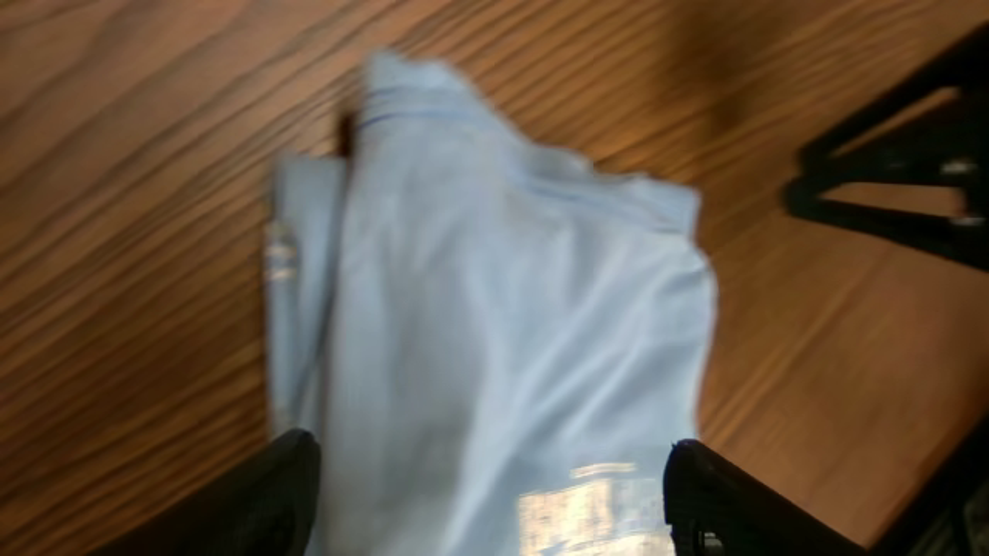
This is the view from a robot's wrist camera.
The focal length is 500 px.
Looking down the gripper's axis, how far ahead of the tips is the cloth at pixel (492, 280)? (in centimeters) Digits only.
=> 10.9
